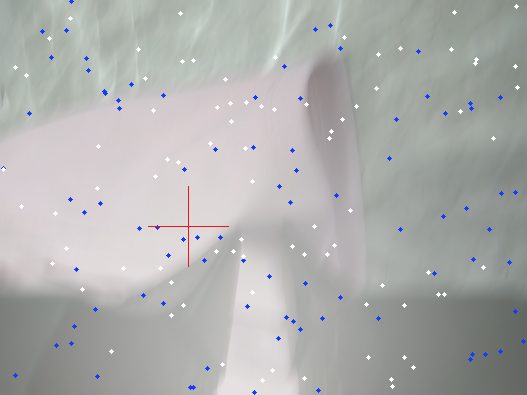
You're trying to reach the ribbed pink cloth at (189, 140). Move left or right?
left

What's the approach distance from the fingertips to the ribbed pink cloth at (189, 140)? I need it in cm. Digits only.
3.6

